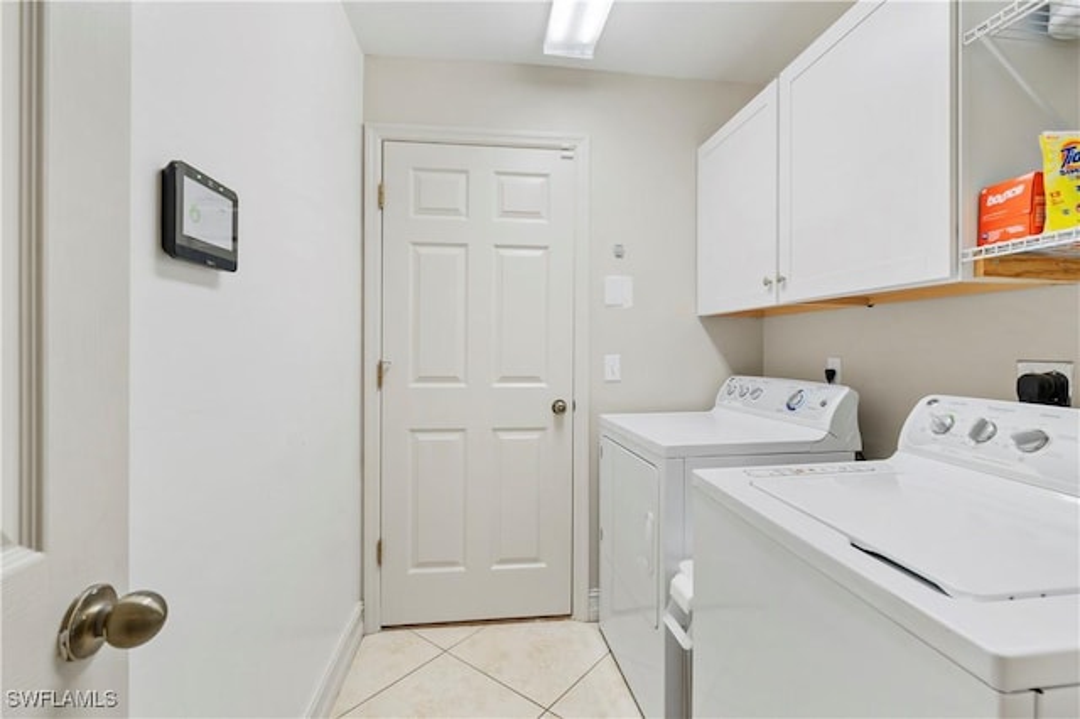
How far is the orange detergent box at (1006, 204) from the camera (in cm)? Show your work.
Edge pixels: (1041, 171), (977, 245)
Physical size ≈ 19.5 cm
Size in pixels = √((1041 − 977)² + (245 − 171)²) = 98 px
Focal length ≈ 510 px
Distance from the camera = focal length × physical size / size in pixels = 510 × 19.5 / 98 = 101.5 cm
